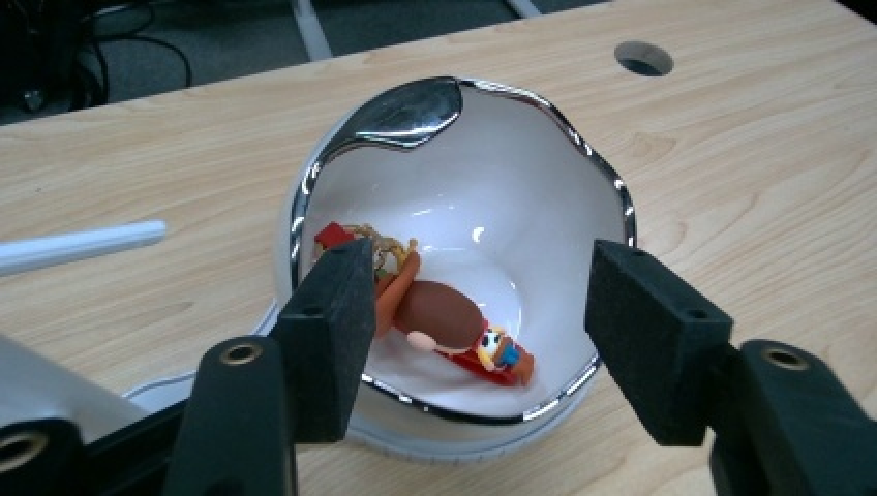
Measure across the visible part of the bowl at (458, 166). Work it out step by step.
Physical size ≈ 15.7 cm
Edge pixels: (392, 454), (499, 85)
Size in pixels = sqrt((499 - 392)^2 + (454 - 85)^2) = 384 px
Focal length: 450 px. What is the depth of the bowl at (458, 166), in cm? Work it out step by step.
Distance from the camera = focal length * physical size / size in pixels = 450 * 15.7 / 384 = 18.4 cm
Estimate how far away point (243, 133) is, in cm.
29.9
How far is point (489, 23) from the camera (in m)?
1.536
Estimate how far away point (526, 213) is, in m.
0.215
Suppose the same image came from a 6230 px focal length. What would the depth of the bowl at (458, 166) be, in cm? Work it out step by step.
Distance from the camera = focal length * physical size / size in pixels = 6230 * 15.7 / 384 = 254.7 cm
